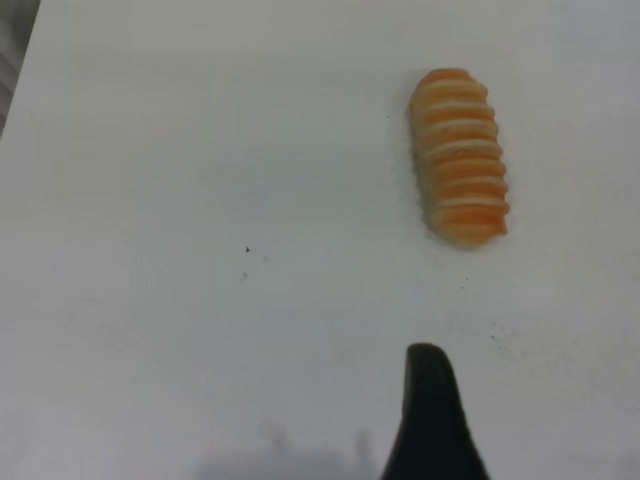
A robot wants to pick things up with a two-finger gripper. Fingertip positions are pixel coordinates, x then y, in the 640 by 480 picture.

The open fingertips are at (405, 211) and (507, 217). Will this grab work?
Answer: No

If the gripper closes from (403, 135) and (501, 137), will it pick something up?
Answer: Yes

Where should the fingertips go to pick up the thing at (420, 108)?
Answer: [[405, 165], [509, 157]]

